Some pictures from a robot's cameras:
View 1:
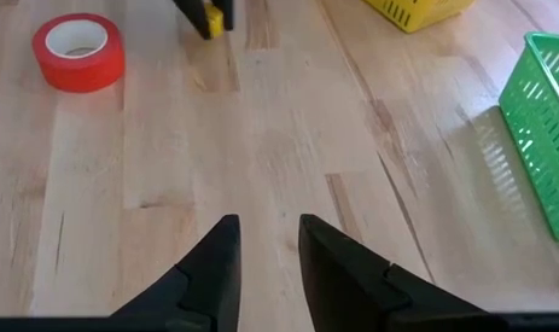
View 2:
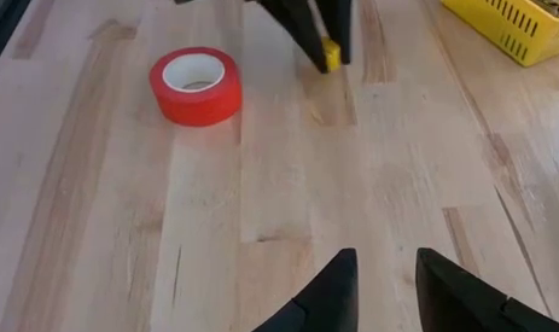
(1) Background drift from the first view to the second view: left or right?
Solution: Right.
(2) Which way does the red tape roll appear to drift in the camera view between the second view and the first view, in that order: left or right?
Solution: Left.
